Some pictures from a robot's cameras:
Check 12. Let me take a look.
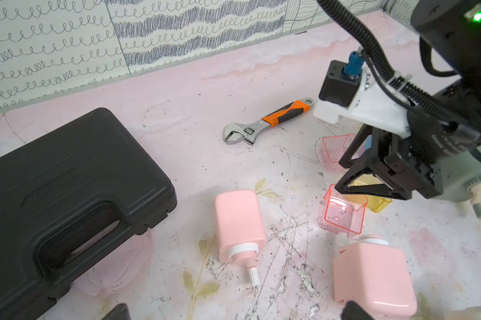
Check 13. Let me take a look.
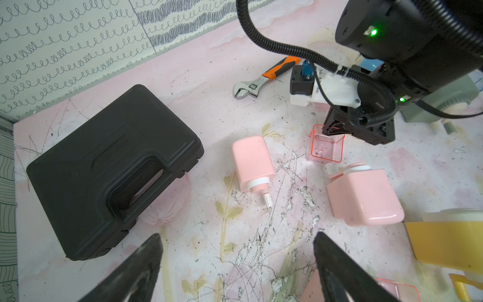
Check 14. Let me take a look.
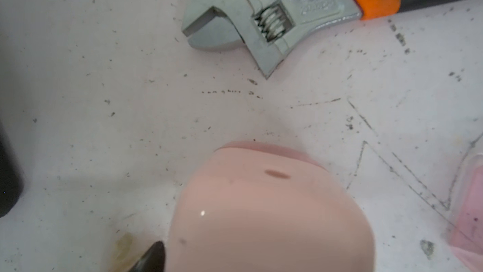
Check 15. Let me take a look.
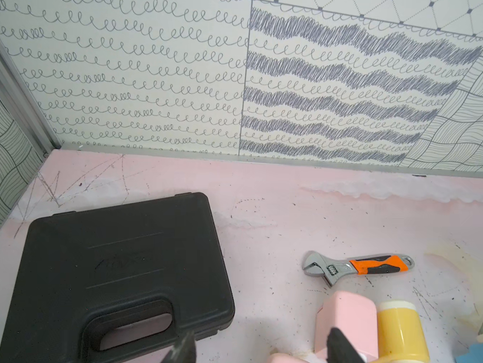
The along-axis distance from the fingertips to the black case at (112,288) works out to 15 cm.
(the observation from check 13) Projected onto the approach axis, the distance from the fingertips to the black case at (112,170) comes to 16 cm.
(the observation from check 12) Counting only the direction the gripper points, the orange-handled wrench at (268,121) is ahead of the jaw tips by 37 cm.
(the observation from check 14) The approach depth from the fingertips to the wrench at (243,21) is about 6 cm.
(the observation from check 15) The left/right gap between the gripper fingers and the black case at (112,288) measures 17 cm to the left.
